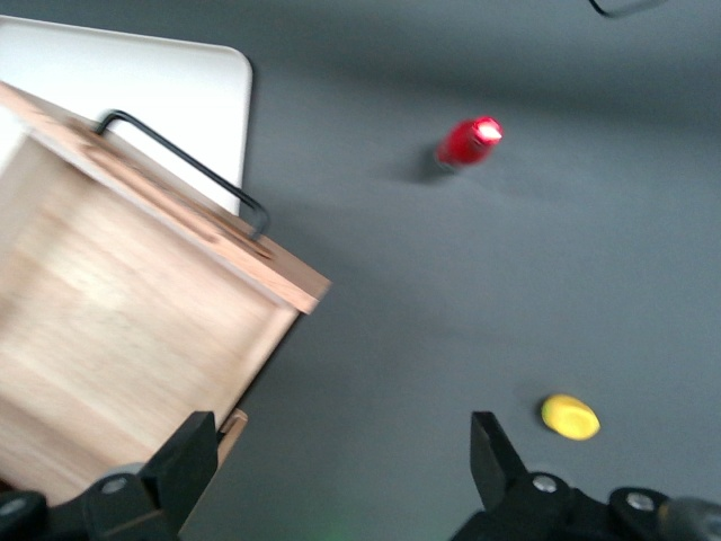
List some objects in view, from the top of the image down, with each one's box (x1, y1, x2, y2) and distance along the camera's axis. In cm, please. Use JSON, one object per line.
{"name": "white tray", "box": [0, 16, 252, 211], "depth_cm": 61.6}
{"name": "wooden drawer", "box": [0, 83, 329, 504], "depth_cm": 44.7}
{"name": "red bottle", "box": [435, 116, 502, 169], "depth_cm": 48.4}
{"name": "yellow oval object", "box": [541, 394, 600, 441], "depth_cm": 63.1}

